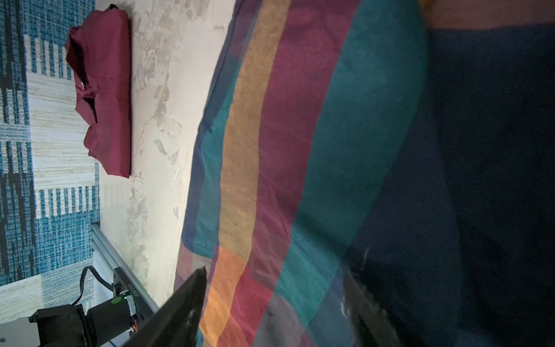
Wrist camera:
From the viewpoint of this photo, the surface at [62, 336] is 28.9 cm away.
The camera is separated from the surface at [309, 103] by 10.7 cm.
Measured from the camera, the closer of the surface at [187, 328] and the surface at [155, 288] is the surface at [187, 328].
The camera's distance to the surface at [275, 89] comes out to 11.9 cm.
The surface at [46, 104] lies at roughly 45.7 cm from the camera.
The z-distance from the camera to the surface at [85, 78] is 37.6 cm.
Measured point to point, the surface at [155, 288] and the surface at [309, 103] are 38.5 cm apart.
